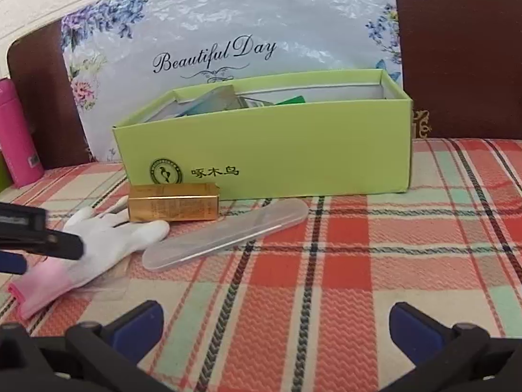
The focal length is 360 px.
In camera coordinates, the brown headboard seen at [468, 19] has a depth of 13.5 inches.
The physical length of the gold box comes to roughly 3.2 inches.
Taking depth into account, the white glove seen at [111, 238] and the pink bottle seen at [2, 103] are 16.1 inches apart.
